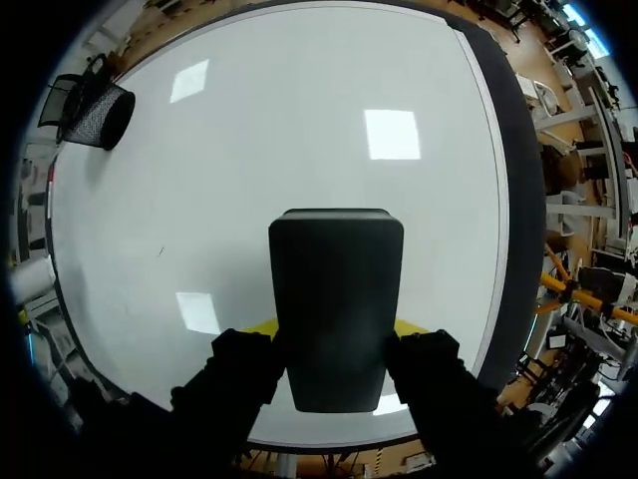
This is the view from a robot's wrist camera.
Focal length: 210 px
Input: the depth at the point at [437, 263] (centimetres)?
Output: Around 16.1cm
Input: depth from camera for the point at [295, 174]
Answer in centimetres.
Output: Around 14.8cm
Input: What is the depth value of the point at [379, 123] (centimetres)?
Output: Around 14.4cm
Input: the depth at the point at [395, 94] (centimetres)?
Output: Around 14.0cm
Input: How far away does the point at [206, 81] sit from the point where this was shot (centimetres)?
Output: Around 13.1cm
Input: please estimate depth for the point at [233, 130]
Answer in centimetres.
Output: Around 14.1cm
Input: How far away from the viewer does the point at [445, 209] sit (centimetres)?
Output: Around 15.5cm
